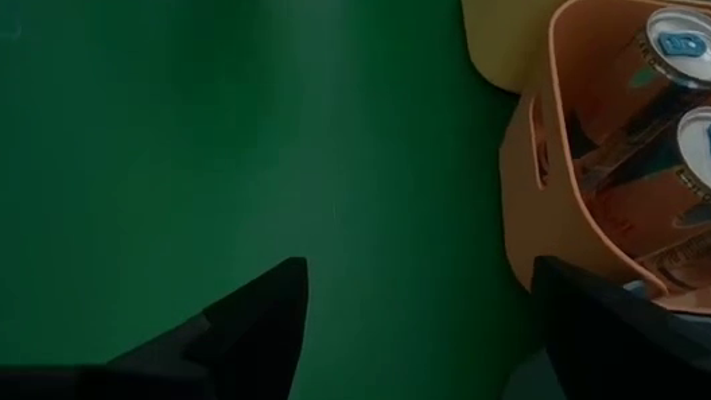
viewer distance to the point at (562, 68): 29.2 cm
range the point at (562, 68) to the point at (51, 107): 36.3 cm
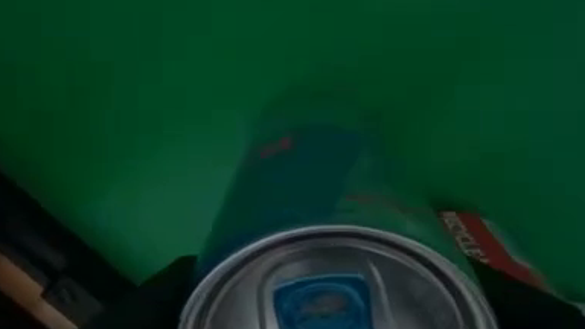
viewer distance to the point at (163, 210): 20.4 cm
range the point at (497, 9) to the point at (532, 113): 4.1 cm
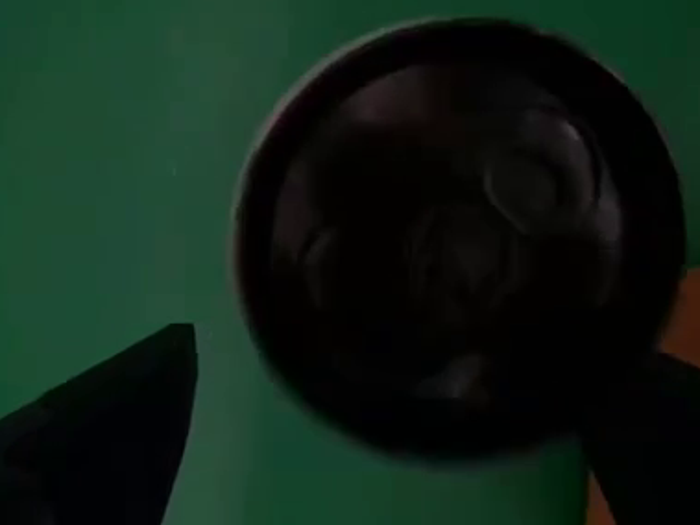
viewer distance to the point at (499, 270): 8.9 cm
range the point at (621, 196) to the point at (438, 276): 2.8 cm
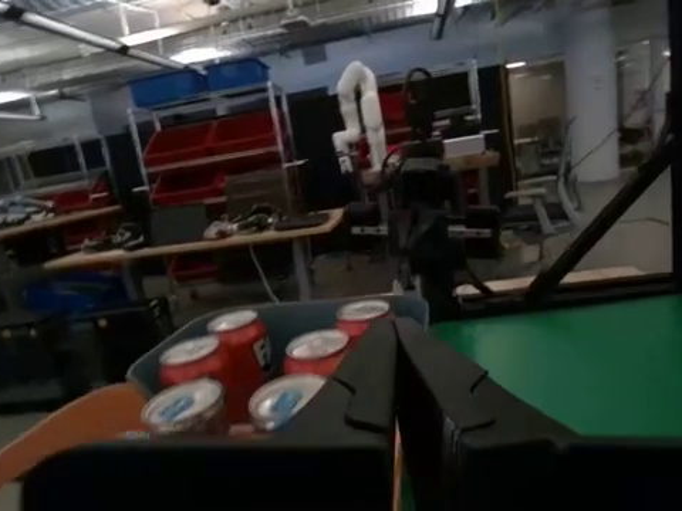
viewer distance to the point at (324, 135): 362.9 cm
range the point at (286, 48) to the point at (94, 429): 456.1 cm
